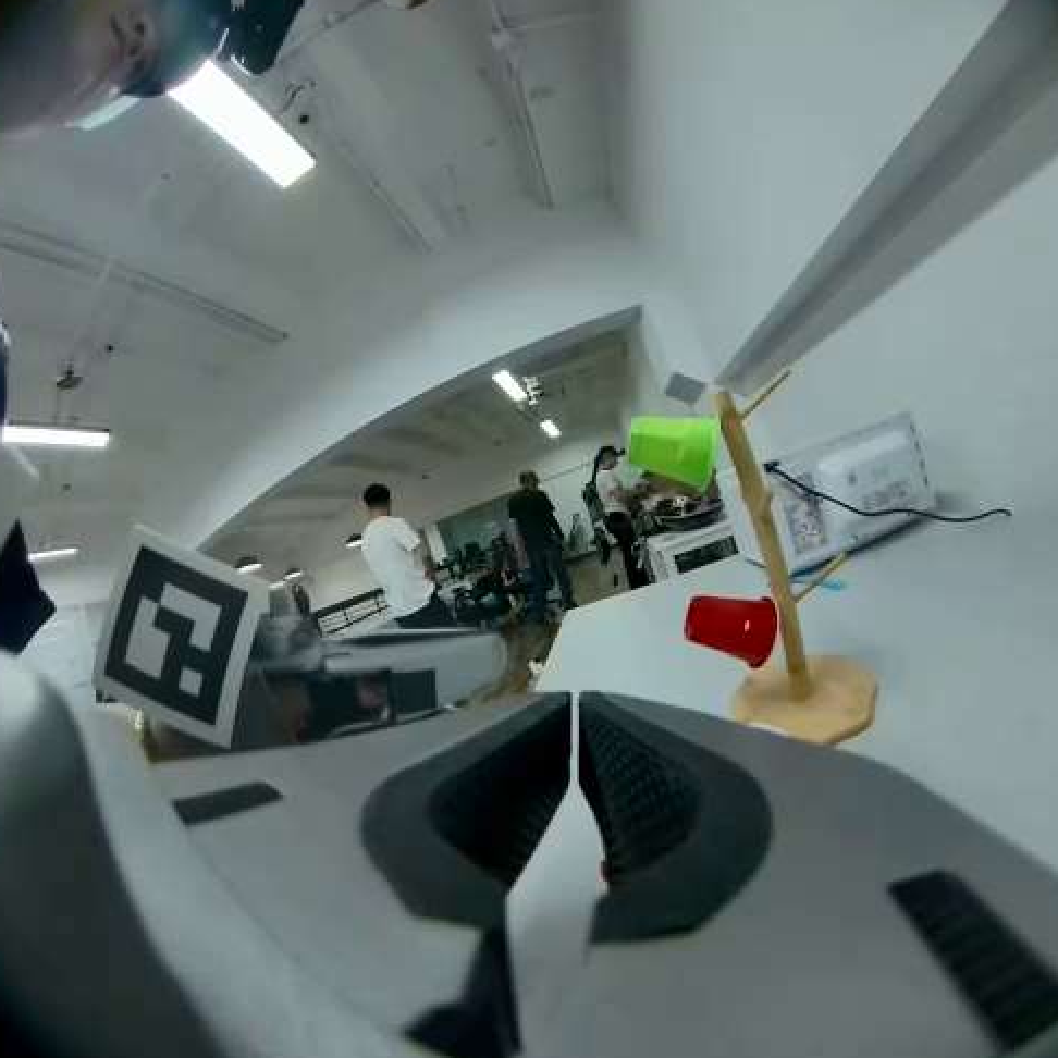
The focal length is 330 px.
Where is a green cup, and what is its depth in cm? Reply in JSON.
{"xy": [665, 447], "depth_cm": 28.0}
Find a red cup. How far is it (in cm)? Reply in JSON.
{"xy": [743, 628], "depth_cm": 27.7}
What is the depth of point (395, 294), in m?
1.953
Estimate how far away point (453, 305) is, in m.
1.913
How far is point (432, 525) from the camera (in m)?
5.480
